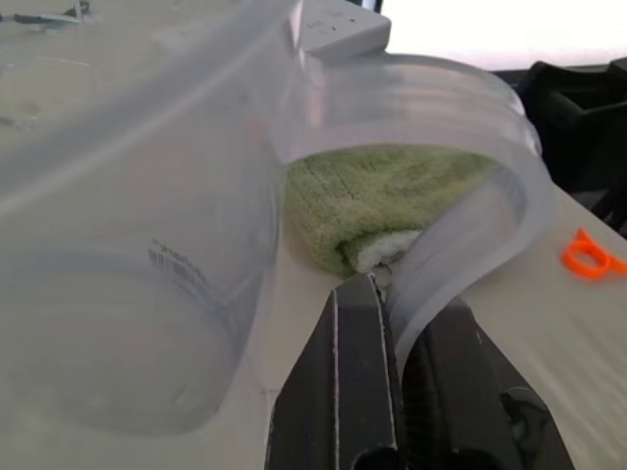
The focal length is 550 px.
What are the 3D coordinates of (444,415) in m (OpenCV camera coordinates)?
(0.015, 0.020, 0.062)

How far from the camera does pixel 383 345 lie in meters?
0.069

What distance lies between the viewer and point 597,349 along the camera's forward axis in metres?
0.265

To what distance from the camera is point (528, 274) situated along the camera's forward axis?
1.021ft

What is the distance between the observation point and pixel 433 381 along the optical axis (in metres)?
0.066

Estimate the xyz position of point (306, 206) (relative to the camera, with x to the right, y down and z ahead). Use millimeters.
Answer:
(-4, -15, 289)

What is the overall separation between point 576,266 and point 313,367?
0.925 ft

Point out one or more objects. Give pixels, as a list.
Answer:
- clear jug (67, 191)

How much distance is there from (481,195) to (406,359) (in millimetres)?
28

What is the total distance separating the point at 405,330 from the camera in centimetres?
7.3

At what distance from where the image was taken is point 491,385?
65mm

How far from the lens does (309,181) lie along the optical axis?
304mm

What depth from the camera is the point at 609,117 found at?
33.24 inches

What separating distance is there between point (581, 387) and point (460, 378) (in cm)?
21.6
